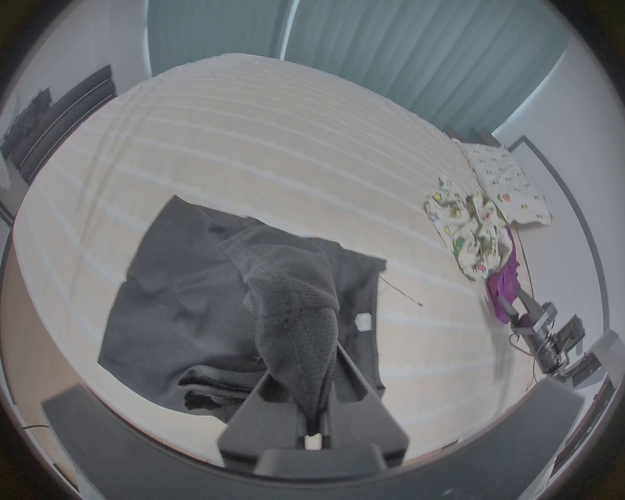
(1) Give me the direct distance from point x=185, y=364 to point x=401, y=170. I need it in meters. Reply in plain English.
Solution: Point x=401, y=170 lies at a distance from point x=185, y=364 of about 0.535 meters.
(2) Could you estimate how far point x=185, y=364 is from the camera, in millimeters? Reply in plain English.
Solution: The camera is separated from point x=185, y=364 by 115 millimeters.
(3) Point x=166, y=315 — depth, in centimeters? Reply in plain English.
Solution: Point x=166, y=315 appears at a camera distance of 12.9 centimeters.
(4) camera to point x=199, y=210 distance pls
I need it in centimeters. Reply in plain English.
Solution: The distance between the lens and point x=199, y=210 is 18.4 centimeters.
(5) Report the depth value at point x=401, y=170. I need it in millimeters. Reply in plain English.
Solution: The depth of point x=401, y=170 is 376 millimeters.
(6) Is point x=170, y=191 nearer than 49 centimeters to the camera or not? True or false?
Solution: true
